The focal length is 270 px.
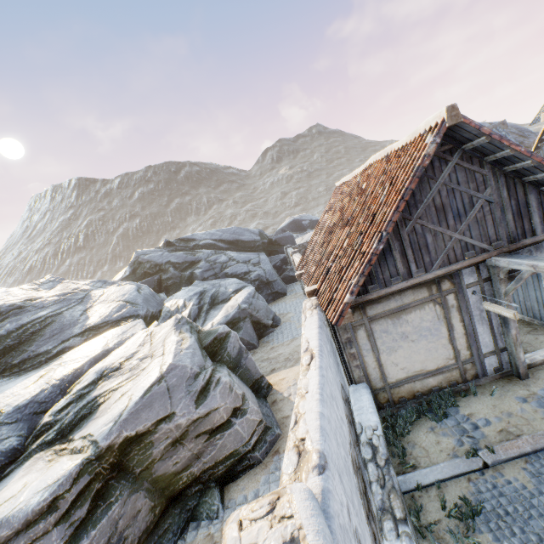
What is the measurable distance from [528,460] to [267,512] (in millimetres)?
5355

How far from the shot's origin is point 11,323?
1230cm

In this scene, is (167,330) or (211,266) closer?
(167,330)

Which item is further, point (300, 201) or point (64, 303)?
point (300, 201)

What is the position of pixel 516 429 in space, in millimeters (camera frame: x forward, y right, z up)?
(5176, 4650, -3000)

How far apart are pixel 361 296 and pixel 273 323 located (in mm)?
9621

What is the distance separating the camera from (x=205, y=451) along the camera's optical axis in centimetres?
598

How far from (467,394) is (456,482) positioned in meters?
2.12

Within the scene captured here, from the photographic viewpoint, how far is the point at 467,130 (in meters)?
4.91

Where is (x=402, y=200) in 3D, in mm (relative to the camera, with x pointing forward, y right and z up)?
(4957, 2378, 1309)

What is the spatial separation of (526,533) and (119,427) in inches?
264

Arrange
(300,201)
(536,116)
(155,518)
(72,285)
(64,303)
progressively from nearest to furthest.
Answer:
(155,518), (64,303), (72,285), (536,116), (300,201)

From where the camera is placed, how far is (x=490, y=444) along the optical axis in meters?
5.08

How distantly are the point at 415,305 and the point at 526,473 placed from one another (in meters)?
3.19

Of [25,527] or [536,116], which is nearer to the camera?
[25,527]

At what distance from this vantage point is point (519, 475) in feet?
14.6

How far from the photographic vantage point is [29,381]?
8.94 m

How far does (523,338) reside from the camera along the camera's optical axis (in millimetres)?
7457

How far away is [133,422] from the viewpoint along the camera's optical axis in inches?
213

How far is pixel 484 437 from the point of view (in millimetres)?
5250

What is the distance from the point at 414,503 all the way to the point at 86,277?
89.3 meters

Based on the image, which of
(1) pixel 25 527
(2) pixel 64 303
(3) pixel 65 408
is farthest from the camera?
(2) pixel 64 303

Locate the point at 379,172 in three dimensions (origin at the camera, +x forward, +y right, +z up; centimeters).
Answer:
(702, 277, 258)
